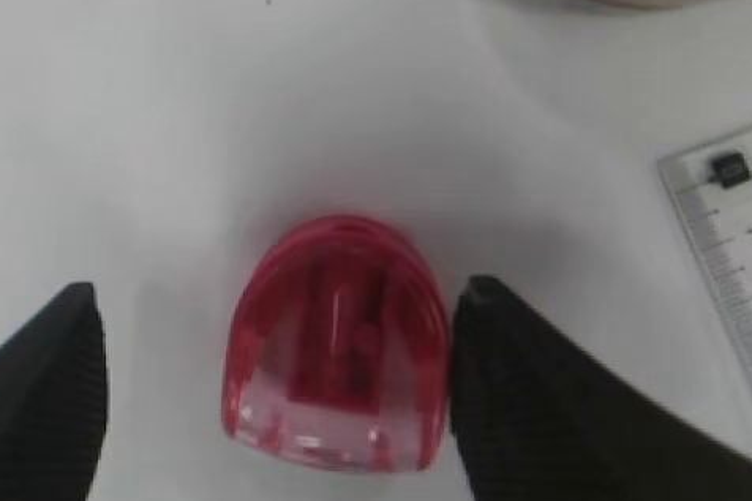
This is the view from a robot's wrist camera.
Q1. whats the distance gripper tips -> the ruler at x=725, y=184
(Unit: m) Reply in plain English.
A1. The ruler at x=725, y=184 sits 0.078 m from the gripper's fingertips.

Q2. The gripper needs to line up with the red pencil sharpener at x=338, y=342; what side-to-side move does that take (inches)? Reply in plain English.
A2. The side offset from the fingertips to the red pencil sharpener at x=338, y=342 works out to 0.4 in to the right.

